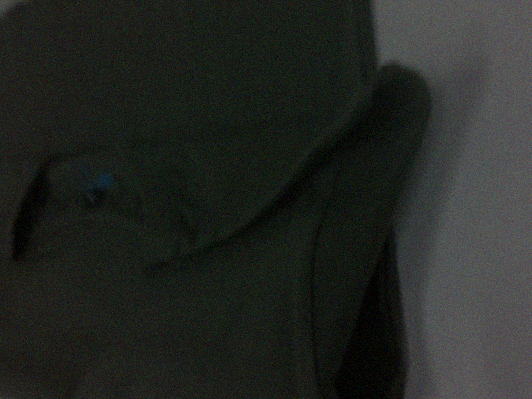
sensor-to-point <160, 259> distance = 34 cm
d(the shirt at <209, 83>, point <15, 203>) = 21 cm
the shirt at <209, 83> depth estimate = 36 cm
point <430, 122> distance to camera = 27 cm
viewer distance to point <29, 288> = 40 cm
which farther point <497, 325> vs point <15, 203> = point <15, 203>
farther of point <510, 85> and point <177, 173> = point <177, 173>
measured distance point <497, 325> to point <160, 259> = 21 cm
